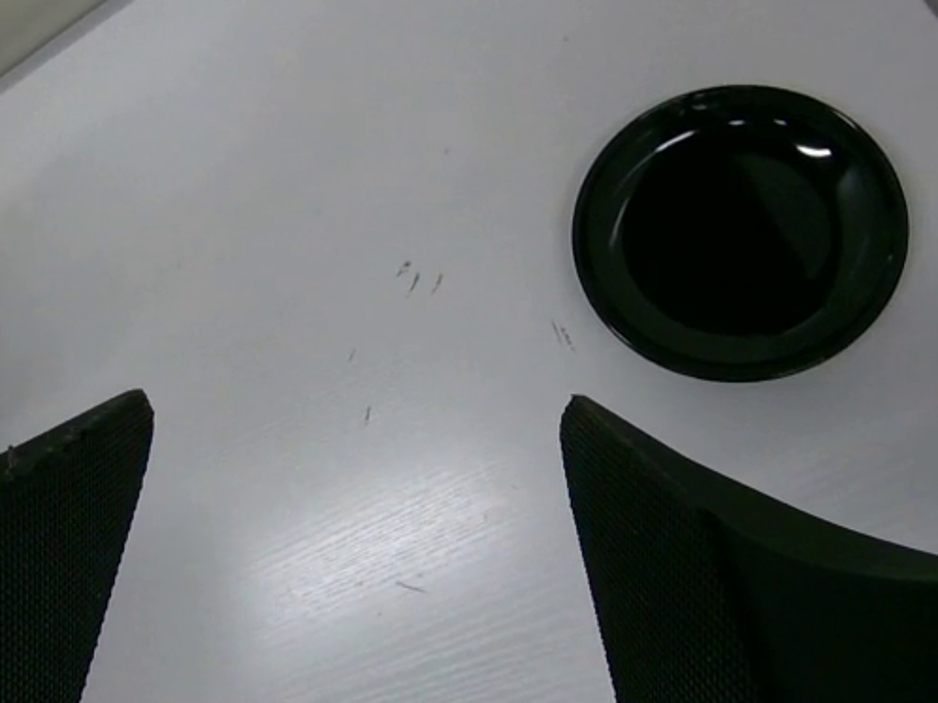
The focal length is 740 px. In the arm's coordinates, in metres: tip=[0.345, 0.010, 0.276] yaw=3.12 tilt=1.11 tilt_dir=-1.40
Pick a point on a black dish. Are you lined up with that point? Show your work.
Black dish: at (739, 232)
Going straight down, the gripper lands at: (552, 446)
Offset right in the picture ~ 0.098 m
Offset up in the picture ~ 0.103 m
Picture right, in the arm's axes = (cos(yaw), sin(yaw)) = (cos(3.12), sin(3.12)) = (-1.000, 0.022)
Picture up, in the arm's axes = (-sin(yaw), cos(yaw)) = (-0.022, -1.000)
Move = offset right * picture right + offset up * picture up = 0.098 * (-1.000, 0.022) + 0.103 * (-0.022, -1.000) = (-0.100, -0.101) m
New position = tip + move = (0.345, 0.010) + (-0.100, -0.101) = (0.245, -0.091) m
Length of the move = sqrt((-0.100)**2 + (-0.101)**2) = 0.142 m
Lined up (within 0.02 m)? 0.142 >= 0.02, so no
